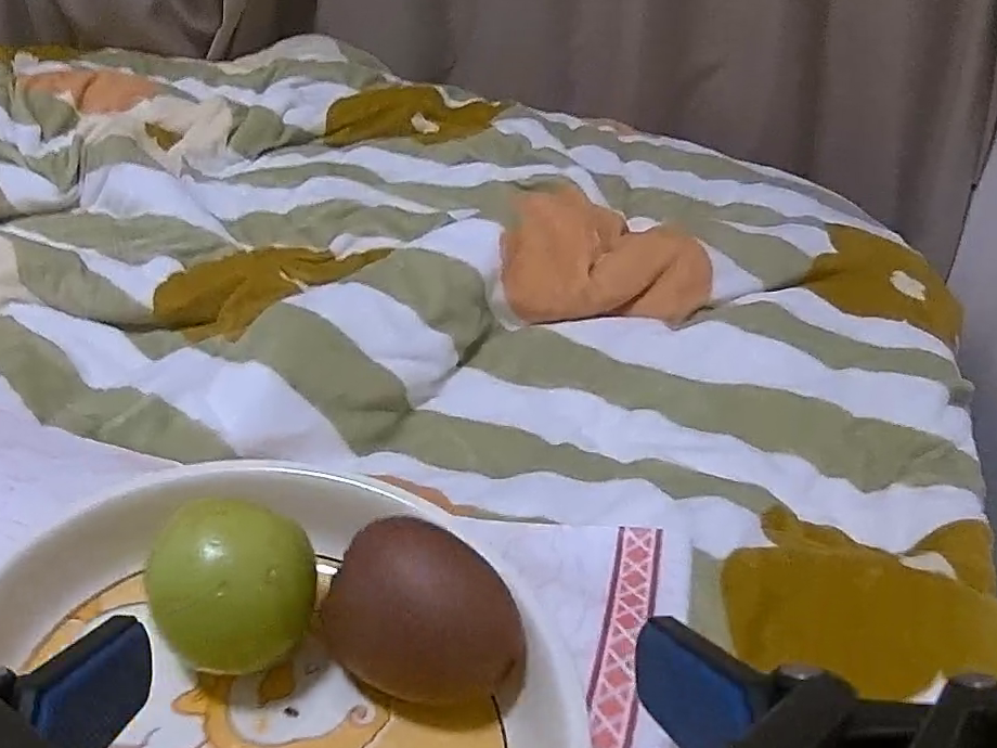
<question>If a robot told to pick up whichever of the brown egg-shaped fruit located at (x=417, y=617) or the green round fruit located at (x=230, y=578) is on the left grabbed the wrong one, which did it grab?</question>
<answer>the brown egg-shaped fruit</answer>
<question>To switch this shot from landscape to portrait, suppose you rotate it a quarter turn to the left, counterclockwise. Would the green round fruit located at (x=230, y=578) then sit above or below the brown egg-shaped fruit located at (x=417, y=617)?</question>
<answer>below</answer>
